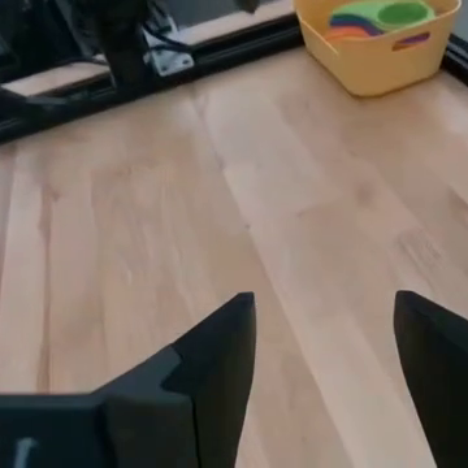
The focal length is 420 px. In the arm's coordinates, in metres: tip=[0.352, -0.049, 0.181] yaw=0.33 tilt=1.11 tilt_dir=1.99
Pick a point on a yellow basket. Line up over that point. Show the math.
Yellow basket: pixel (375, 69)
Going straight down, the gripper lands: below the picture
Error right in the picture ≈ 0.070 m
Error up in the picture ≈ 0.389 m
Picture right, in the arm's axes = (cos(yaw), sin(yaw)) = (cos(0.33), sin(0.33)) = (0.946, 0.324)
Picture up, in the arm's axes = (-sin(yaw), cos(yaw)) = (-0.324, 0.946)
Move = error right · picture right + error up · picture up = 0.070 · (0.946, 0.324) + 0.389 · (-0.324, 0.946) = (-0.060, 0.391) m
New position = tip + move = (0.352, -0.049) + (-0.060, 0.391) = (0.292, 0.342) m
Length of the move = √((-0.060)² + 0.391²) = 0.396 m
Lined up already (within 0.02 m)? 0.396 ≥ 0.02, so no
